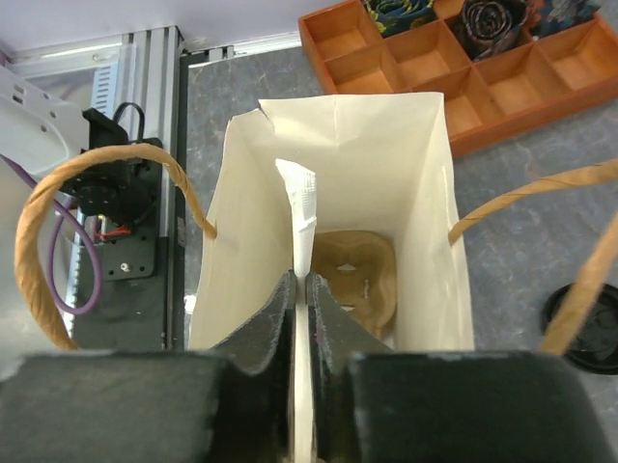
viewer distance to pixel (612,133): 0.46 m
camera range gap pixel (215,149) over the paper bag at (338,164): 0.28 m
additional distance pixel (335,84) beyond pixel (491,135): 0.07 m
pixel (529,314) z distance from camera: 0.41 m
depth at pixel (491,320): 0.41 m
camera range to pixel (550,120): 0.47 m
